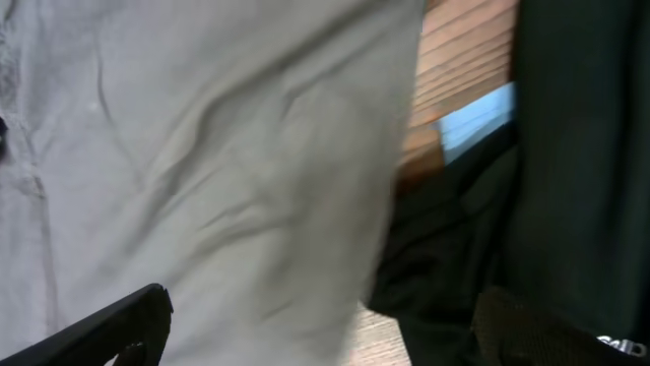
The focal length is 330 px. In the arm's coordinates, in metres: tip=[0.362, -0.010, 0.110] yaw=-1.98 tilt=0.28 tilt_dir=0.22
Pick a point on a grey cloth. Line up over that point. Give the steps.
Grey cloth: at (204, 115)
Going straight down, the gripper lands at: (353, 199)
Error right in the image ≈ -0.100 m
Error up in the image ≈ 0.052 m
Image right, in the arm's axes = (cos(yaw), sin(yaw)) = (cos(-1.98), sin(-1.98)) = (-0.398, -0.917)
Image up, in the arm's axes = (-sin(yaw), cos(yaw)) = (0.917, -0.398)
Move = error right × image right + error up × image up = -0.100 × (-0.398, -0.917) + 0.052 × (0.917, -0.398) = (0.087, 0.071) m
New position = tip + move = (0.362, -0.010) + (0.087, 0.071) = (0.449, 0.061) m
Length of the move = √(0.087² + 0.071²) = 0.112 m
Already lined up (within 0.02 m)? 0.112 ≥ 0.02, so no
